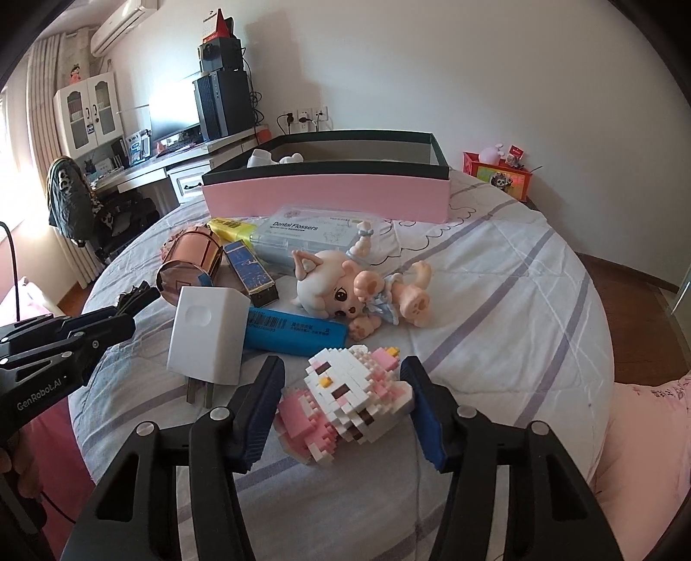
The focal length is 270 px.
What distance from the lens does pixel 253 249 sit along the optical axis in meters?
0.200

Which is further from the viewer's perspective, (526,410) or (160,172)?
(160,172)

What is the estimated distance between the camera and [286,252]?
184 millimetres

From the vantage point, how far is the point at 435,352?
135 millimetres

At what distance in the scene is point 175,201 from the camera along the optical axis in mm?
1847

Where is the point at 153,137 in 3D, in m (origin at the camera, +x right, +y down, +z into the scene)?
(-1.290, -1.093, 1.244)

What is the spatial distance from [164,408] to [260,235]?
13.7cm

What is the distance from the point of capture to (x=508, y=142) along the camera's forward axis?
1.032 m

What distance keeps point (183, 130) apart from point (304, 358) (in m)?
1.779

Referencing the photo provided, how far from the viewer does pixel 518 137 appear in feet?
3.257

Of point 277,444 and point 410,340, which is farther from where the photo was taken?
point 410,340

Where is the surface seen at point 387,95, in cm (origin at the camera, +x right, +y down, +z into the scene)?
(23.8, -101.9, 106.0)

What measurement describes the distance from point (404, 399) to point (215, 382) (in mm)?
87

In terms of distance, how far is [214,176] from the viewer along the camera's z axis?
268 mm

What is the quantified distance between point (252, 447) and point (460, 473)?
0.059 m

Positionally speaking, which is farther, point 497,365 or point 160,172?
point 160,172

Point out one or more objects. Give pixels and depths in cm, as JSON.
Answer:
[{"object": "blue tube", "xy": [293, 332], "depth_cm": 14.3}, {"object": "doll", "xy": [345, 294], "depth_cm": 14.0}, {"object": "dental flosser case", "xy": [311, 233], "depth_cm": 18.3}, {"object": "clip", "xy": [138, 294], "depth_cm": 15.3}]

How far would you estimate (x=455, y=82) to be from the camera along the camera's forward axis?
913 millimetres
